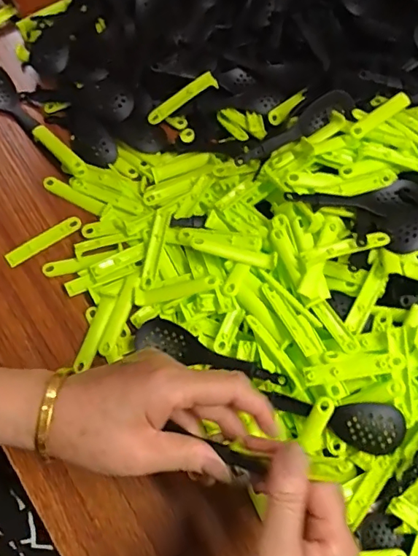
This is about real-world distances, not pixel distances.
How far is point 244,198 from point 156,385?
22.6 cm

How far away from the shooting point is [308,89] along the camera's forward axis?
0.51 m

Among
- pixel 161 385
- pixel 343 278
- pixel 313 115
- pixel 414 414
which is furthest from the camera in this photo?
pixel 313 115

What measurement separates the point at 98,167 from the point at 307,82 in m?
0.23

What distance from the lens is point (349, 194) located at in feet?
1.44

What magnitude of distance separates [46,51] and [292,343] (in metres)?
0.40

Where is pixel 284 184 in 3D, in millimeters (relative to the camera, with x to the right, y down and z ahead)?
(68, -83, 443)

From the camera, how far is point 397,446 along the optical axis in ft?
1.19

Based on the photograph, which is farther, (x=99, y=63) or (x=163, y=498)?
(x=99, y=63)

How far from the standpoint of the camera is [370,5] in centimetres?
53.1

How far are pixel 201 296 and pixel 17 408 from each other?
0.18 metres

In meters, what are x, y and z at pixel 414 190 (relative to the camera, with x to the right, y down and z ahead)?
(0.188, -0.079, 0.450)

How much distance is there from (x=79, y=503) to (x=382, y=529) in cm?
24.3

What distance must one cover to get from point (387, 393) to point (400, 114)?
273mm

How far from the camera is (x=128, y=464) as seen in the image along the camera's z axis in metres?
0.29

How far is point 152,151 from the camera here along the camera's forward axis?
0.50 meters

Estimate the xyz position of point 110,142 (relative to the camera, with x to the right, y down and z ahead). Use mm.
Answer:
(-99, -135, 497)

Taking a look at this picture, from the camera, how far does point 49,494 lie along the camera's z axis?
37.9 cm

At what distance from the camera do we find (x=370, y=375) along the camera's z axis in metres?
0.37

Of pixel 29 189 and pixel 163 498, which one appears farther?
pixel 29 189

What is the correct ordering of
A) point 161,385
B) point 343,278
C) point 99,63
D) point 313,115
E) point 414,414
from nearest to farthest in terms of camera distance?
point 161,385 → point 414,414 → point 343,278 → point 313,115 → point 99,63

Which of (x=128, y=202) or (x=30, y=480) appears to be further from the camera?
(x=128, y=202)

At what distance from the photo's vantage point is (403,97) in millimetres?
472
